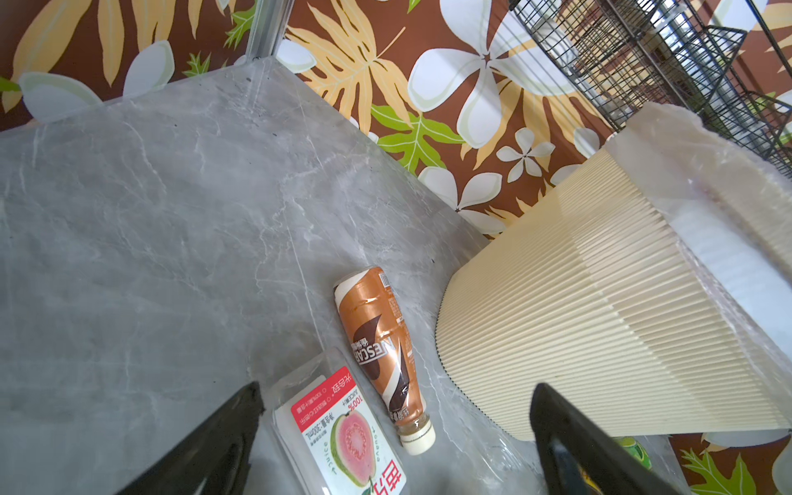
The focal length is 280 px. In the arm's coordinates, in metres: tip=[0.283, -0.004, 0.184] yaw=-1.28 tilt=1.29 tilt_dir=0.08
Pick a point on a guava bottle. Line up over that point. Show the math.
Guava bottle: pixel (342, 428)
Going straight down, the gripper lands at: (251, 463)
Error right in the image ~ 0.045 m
Error up in the image ~ 0.017 m
Image right, in the arm's axes = (cos(yaw), sin(yaw)) = (cos(-1.28), sin(-1.28)) = (0.287, -0.958)
Image up, in the arm's axes = (-sin(yaw), cos(yaw)) = (0.958, 0.287)
Move = error right * image right + error up * image up = 0.045 * (0.287, -0.958) + 0.017 * (0.958, 0.287) = (0.029, -0.038) m
Target = tip + move = (0.283, -0.004) + (0.029, -0.038) = (0.312, -0.042) m
Length of the move = sqrt(0.029**2 + (-0.038)**2) = 0.048 m
Lined up before the move (within 0.02 m)? 0.048 >= 0.02, so no
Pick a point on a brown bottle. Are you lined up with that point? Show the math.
Brown bottle: pixel (380, 342)
Going straight down, the gripper lands at: (251, 463)
Error right in the image ~ 0.072 m
Error up in the image ~ 0.083 m
Image right, in the arm's axes = (cos(yaw), sin(yaw)) = (cos(-1.28), sin(-1.28)) = (0.287, -0.958)
Image up, in the arm's axes = (-sin(yaw), cos(yaw)) = (0.958, 0.287)
Move = error right * image right + error up * image up = 0.072 * (0.287, -0.958) + 0.083 * (0.958, 0.287) = (0.100, -0.045) m
Target = tip + move = (0.283, -0.004) + (0.100, -0.045) = (0.383, -0.049) m
Length of the move = sqrt(0.100**2 + (-0.045)**2) = 0.110 m
Lined up (within 0.02 m)? 0.110 >= 0.02, so no
